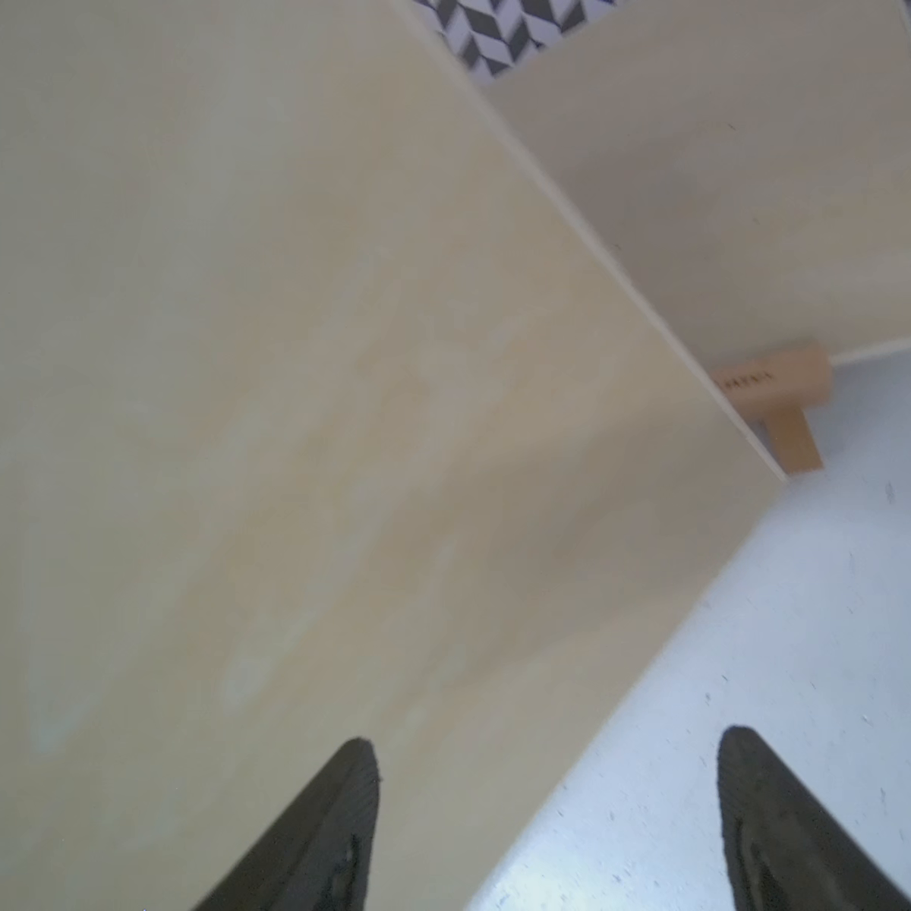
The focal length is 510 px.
The hand-frame displacement from the fingertips to the board at [748, 96] is 5.5 in to the right, 5.4 in up and 11.9 in forward.
